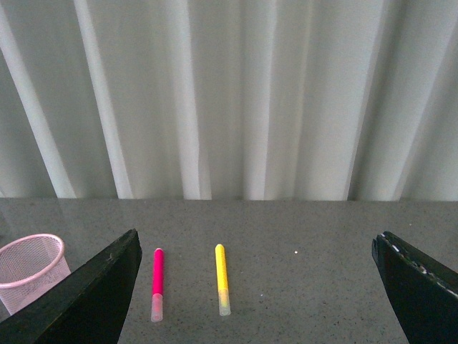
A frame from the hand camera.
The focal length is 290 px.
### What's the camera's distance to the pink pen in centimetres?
45.4

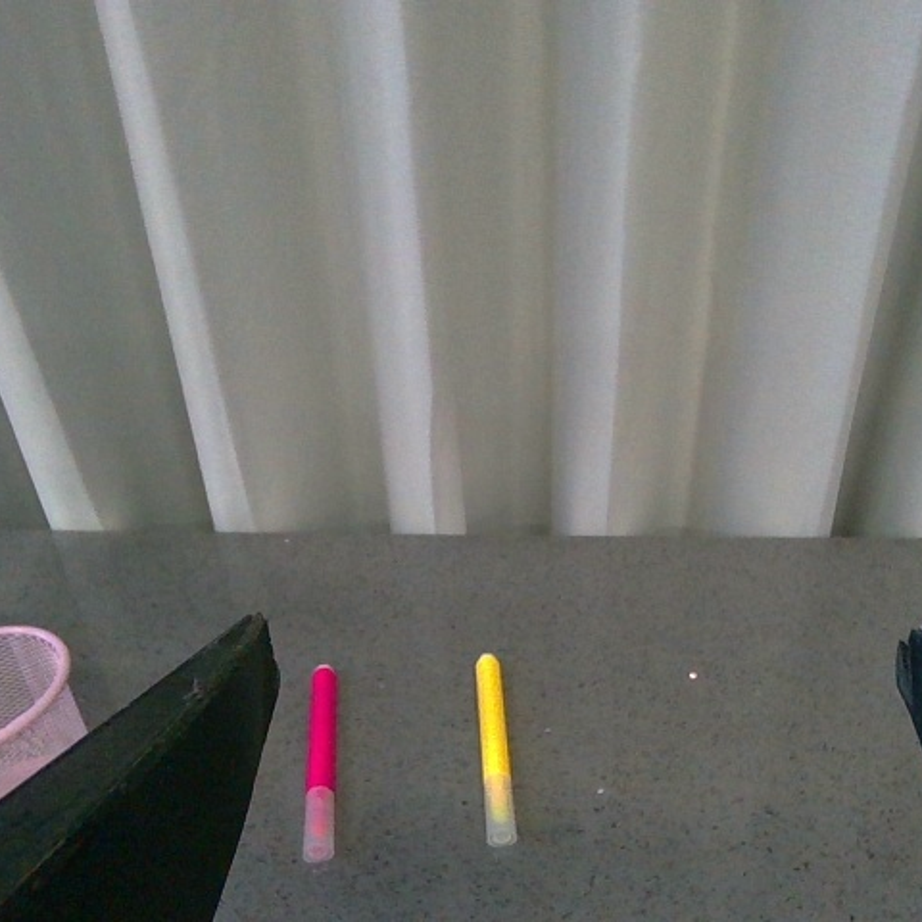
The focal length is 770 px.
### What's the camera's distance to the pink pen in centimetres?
45.5

